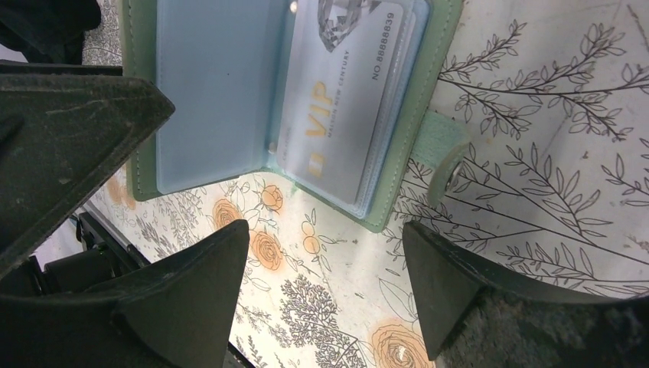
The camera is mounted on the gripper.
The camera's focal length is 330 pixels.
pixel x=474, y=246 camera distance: 13.6 cm
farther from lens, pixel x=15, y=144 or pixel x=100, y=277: Pixel x=100, y=277
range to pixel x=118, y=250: 39.1 cm
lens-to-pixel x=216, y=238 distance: 11.8 cm
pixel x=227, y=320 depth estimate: 11.9 cm
